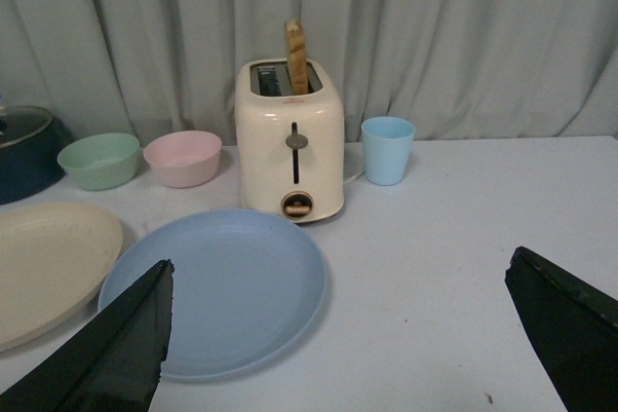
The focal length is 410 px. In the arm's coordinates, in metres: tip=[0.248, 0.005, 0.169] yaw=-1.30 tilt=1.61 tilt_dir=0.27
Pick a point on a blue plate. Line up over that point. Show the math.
Blue plate: at (249, 275)
Going straight down, the gripper lands: below the image
Gap right in the image ≈ -0.060 m
Gap up in the image ≈ 0.267 m
Image right, in the arm's axes = (cos(yaw), sin(yaw)) = (cos(-1.30), sin(-1.30)) = (0.267, -0.964)
Image up, in the arm's axes = (-sin(yaw), cos(yaw)) = (0.964, 0.267)
Move = gap right × image right + gap up × image up = -0.060 × (0.267, -0.964) + 0.267 × (0.964, 0.267) = (0.241, 0.129) m
Target = tip + move = (0.248, 0.005) + (0.241, 0.129) = (0.489, 0.134) m
Distance to move = √(0.241² + 0.129²) = 0.273 m
Already lined up (within 0.02 m)? 0.273 ≥ 0.02, so no
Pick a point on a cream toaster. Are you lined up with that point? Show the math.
Cream toaster: at (291, 135)
Going straight down, the gripper lands: below the image
Gap right in the image ≈ -0.010 m
Gap up in the image ≈ 0.340 m
Image right, in the arm's axes = (cos(yaw), sin(yaw)) = (cos(-1.30), sin(-1.30)) = (0.267, -0.964)
Image up, in the arm's axes = (-sin(yaw), cos(yaw)) = (0.964, 0.267)
Move = gap right × image right + gap up × image up = -0.010 × (0.267, -0.964) + 0.340 × (0.964, 0.267) = (0.325, 0.100) m
Target = tip + move = (0.248, 0.005) + (0.325, 0.100) = (0.573, 0.105) m
Distance to move = √(0.325² + 0.100²) = 0.340 m
Lined up (within 0.02 m)? 0.340 ≥ 0.02, so no
